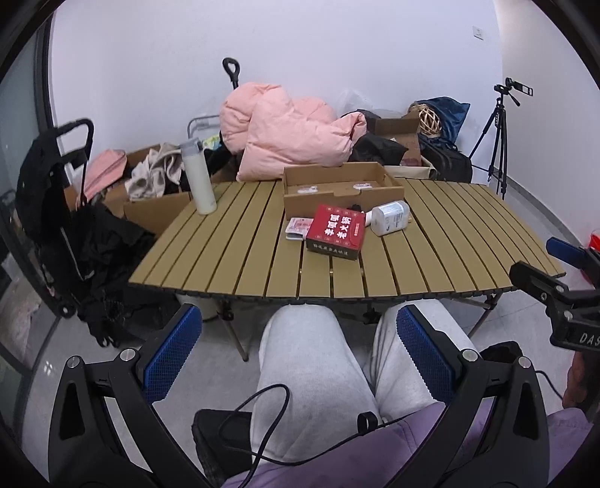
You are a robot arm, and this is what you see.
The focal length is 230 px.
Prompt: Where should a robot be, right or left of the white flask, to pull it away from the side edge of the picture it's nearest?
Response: right

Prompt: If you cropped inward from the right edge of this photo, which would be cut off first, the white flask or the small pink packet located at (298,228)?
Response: the small pink packet

